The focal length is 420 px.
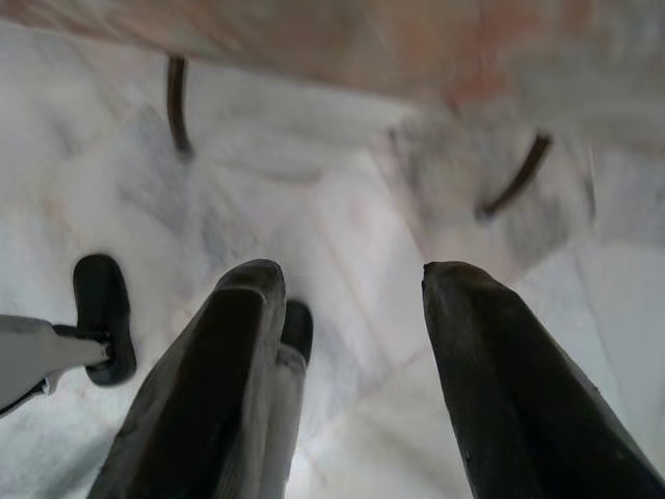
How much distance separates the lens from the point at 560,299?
69.0 centimetres

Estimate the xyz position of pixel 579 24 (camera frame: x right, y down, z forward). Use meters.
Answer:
(0.131, -0.116, 0.218)

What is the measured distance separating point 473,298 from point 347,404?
63.5 cm

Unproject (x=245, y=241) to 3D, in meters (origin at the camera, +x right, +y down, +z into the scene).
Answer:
(-0.134, -0.004, 0.645)

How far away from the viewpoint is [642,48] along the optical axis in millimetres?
229

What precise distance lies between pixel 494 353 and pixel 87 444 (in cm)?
74.5

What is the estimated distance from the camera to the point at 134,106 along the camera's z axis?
625mm

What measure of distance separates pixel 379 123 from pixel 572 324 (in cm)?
46.4

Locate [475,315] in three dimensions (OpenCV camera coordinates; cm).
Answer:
(2.5, 1.2, 7.2)

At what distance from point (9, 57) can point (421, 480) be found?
2.973ft

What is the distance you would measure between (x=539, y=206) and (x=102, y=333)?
2.287ft

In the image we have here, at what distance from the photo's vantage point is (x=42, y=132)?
0.615 m

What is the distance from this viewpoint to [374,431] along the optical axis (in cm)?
66.5

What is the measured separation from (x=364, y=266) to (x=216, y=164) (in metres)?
0.278

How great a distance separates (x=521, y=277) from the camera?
683mm

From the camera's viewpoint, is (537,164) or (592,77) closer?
(592,77)

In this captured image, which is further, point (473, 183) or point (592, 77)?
point (473, 183)

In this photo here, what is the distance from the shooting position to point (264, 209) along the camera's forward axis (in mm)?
647

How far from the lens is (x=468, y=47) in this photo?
0.858 ft

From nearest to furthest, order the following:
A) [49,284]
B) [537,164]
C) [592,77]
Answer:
[592,77]
[537,164]
[49,284]

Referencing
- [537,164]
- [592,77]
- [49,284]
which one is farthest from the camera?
[49,284]

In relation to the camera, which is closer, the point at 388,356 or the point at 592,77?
the point at 592,77

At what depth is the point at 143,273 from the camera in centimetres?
63.2
